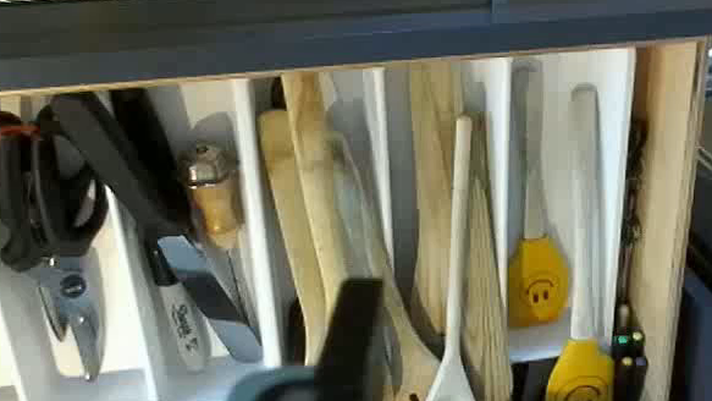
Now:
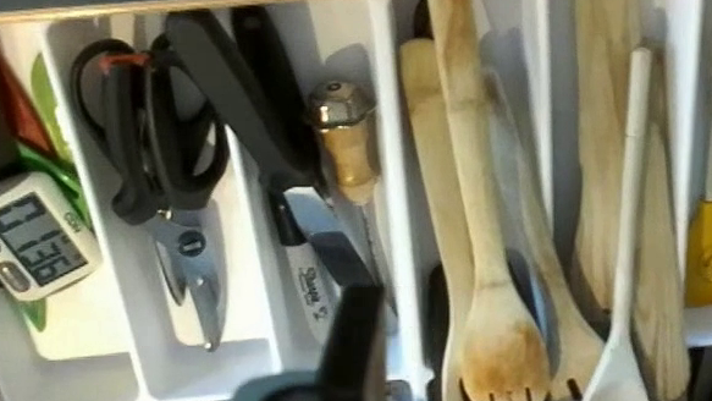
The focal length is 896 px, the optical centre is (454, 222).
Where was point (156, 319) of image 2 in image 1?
[40, 354]
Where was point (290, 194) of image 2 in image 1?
[162, 242]
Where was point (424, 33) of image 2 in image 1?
[279, 105]
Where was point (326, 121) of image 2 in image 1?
[195, 179]
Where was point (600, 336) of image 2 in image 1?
[436, 356]
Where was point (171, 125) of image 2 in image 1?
[55, 184]
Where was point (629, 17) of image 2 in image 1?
[453, 90]
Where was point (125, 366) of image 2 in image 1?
[10, 397]
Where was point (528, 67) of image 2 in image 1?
[369, 131]
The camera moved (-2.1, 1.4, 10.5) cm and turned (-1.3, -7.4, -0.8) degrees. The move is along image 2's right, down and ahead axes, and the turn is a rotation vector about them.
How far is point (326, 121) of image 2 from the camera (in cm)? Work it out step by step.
In image 1: (195, 179)
Lens distortion: small
With the camera's turn undone = (195, 179) rotated by (1.3, 7.4, 0.8) degrees = (317, 157)
Disparity in y = 157 − 121 = 36 px
Pixels from centre = 157 − 222 = -65 px
Depth = (focal length × move down − pixels from centre × move ahead) / disparity = (896 × 1.4 − (-65) × 10.5) / 36 = (1254.4 − (-682.5)) / 36 = 1936.9 / 36 = 53.8 cm
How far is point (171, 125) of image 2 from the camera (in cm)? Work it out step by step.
In image 1: (55, 184)
Lens distortion: small
With the camera's turn undone = (55, 184) rotated by (1.3, 7.4, 0.8) degrees = (187, 161)
Disparity in y = 161 − 125 = 36 px
Pixels from centre = 161 − 222 = -61 px
Depth = (focal length × move down − pixels from centre × move ahead) / disparity = (896 × 1.4 − (-61) × 10.5) / 36 = (1254.4 − (-640.5)) / 36 = 1894.9 / 36 = 52.6 cm
